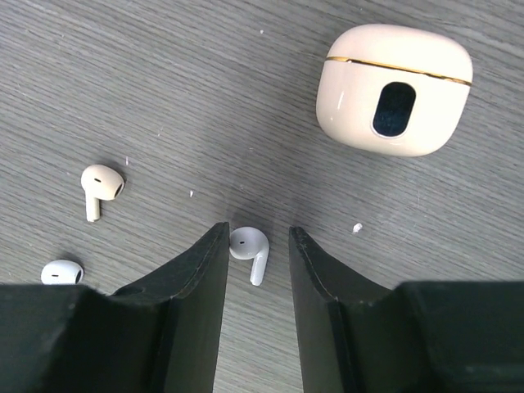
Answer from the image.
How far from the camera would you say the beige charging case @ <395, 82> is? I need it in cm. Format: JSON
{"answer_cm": 10.9}
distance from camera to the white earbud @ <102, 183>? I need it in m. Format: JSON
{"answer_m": 0.144}
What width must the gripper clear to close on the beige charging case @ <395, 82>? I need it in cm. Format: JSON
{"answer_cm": 5.1}
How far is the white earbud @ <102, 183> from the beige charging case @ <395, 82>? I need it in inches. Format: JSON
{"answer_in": 5.0}
